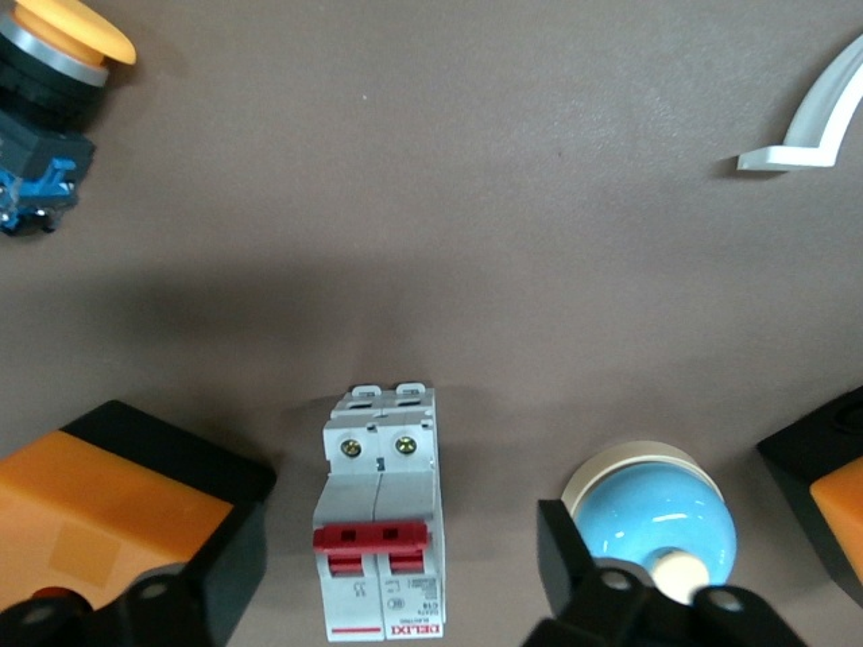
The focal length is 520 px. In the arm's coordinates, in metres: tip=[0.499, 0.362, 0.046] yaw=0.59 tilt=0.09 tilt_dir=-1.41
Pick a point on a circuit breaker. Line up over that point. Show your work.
Circuit breaker: at (382, 527)
Spot straight below the gripper: (400, 515)
Error right in the picture: about -0.003 m
Error up in the picture: about 0.008 m (measured parallel to the ground, though from here the point appears below the landing spot)
Picture right, in the arm's axes = (cos(yaw), sin(yaw)) = (cos(0.59), sin(0.59)) = (0.831, 0.556)
Picture up, in the arm's axes = (-sin(yaw), cos(yaw)) = (-0.556, 0.831)
Move = error right * picture right + error up * picture up = -0.003 * (0.831, 0.556) + 0.008 * (-0.556, 0.831) = (-0.007, 0.005) m
Goal = tip + move = (0.499, 0.362) + (-0.007, 0.005) = (0.492, 0.367) m
Distance to move = sqrt((-0.007)^2 + 0.005^2) = 0.009 m
Lined up before moving (within 0.02 m)? 0.009 < 0.02, so yes
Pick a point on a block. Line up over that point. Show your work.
Block: at (382, 600)
Spot straight below the gripper: (400, 515)
Error right in the picture: about -0.004 m
Error up in the picture: about -0.019 m
Picture right, in the arm's axes = (cos(yaw), sin(yaw)) = (cos(0.59), sin(0.59)) = (0.831, 0.556)
Picture up, in the arm's axes = (-sin(yaw), cos(yaw)) = (-0.556, 0.831)
Move = error right * picture right + error up * picture up = -0.004 * (0.831, 0.556) + (-0.019) * (-0.556, 0.831) = (0.007, -0.018) m
Goal = tip + move = (0.499, 0.362) + (0.007, -0.018) = (0.506, 0.344) m
Distance to move = sqrt(0.007^2 + (-0.018)^2) = 0.019 m
Lined up before moving (within 0.02 m)? 0.019 < 0.02, so yes
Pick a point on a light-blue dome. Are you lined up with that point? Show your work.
Light-blue dome: at (647, 506)
Spot straight below the gripper: (400, 515)
Error right in the picture: about 0.085 m
Error up in the picture: about -0.008 m
Picture right, in the arm's axes = (cos(yaw), sin(yaw)) = (cos(0.59), sin(0.59)) = (0.831, 0.556)
Picture up, in the arm's axes = (-sin(yaw), cos(yaw)) = (-0.556, 0.831)
Move = error right * picture right + error up * picture up = 0.085 * (0.831, 0.556) + (-0.008) * (-0.556, 0.831) = (0.075, 0.041) m
Goal = tip + move = (0.499, 0.362) + (0.075, 0.041) = (0.574, 0.403) m
Distance to move = sqrt(0.075^2 + 0.041^2) = 0.085 m
Lined up (within 0.02 m)? 0.085 >= 0.02, so no
